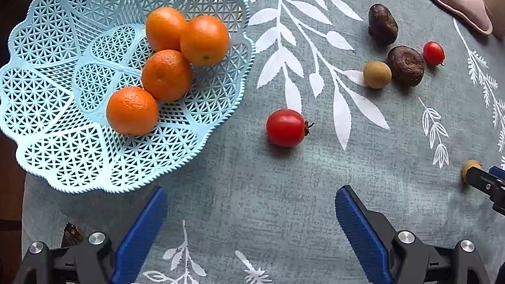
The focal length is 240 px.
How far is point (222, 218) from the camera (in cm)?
16.7
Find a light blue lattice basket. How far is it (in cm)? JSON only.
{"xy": [80, 46], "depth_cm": 18.3}
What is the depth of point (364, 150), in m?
0.188
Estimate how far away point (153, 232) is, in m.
0.093
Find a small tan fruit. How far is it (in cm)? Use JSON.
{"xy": [376, 73], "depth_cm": 18.6}
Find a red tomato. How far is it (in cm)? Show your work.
Position in the image: (287, 129)
Edge pixels: (270, 114), (300, 142)
Size in the image = √((300 - 270)² + (142 - 114)²) = 41 px
True size ≈ 3.0 cm
Depth = focal length · true size / size in the image = 240 · 3.0 / 41 = 17.6 cm
